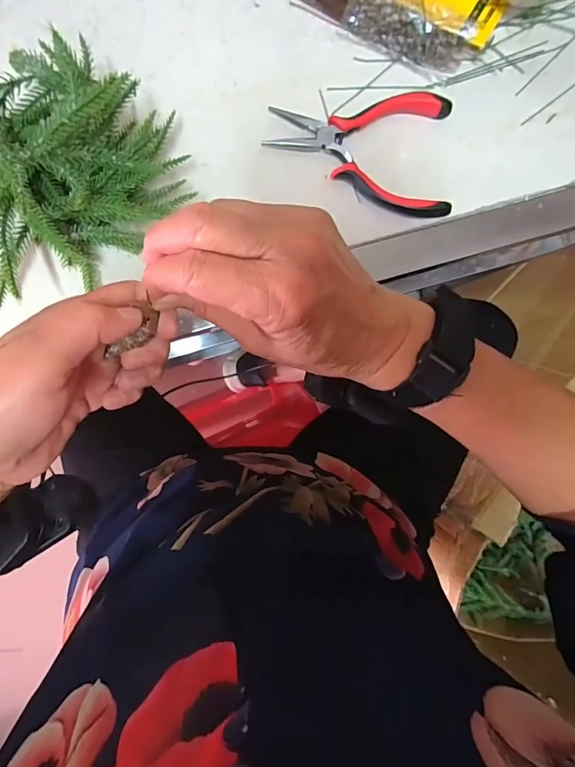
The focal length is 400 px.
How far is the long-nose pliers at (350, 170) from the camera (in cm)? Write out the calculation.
Opposite edges: (268, 108), (451, 108)
Actual size across the view ≈ 13.3 cm
Size in the image = 451 − 268 = 183 px
Depth = focal length × actual size ÷ size in the image = 400 × 13.3 ÷ 183 = 29.1 cm
